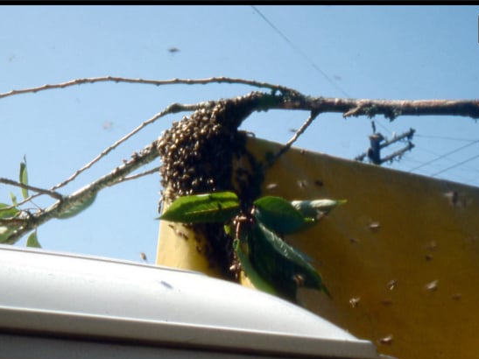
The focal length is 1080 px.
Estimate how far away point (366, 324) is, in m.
1.87
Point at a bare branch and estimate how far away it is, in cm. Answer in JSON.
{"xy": [102, 79], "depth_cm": 195.3}
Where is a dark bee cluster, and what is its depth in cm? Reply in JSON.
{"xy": [211, 165], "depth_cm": 193.8}
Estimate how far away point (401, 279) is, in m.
1.93
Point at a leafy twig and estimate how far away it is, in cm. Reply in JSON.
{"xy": [88, 193], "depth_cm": 209.9}
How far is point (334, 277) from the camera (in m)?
1.89
